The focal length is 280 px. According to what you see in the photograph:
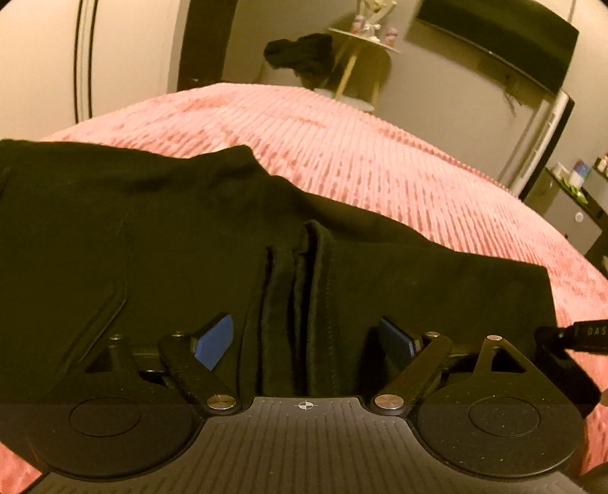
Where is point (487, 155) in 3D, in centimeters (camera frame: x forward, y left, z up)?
(162.7, -127.3, 67.3)

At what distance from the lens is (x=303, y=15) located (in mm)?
1705

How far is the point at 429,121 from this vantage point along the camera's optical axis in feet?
5.699

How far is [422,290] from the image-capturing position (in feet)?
0.643

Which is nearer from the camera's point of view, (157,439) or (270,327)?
(157,439)

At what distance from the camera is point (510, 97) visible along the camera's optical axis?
1.320 meters

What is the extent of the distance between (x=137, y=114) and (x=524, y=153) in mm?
2117

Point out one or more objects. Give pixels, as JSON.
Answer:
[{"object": "pink ribbed bedspread", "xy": [380, 152]}]

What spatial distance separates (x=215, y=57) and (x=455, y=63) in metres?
2.147

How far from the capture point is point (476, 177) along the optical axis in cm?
51.3

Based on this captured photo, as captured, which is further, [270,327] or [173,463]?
[270,327]

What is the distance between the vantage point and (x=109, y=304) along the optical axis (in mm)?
148

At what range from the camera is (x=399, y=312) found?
0.594 ft

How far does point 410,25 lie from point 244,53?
1504 millimetres

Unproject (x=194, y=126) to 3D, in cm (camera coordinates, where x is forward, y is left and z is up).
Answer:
(36.0, 15.9, 18.0)

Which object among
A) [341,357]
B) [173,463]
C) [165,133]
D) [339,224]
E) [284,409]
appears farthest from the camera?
[165,133]

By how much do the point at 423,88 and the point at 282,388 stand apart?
209.8 cm

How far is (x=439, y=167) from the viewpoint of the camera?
0.492m
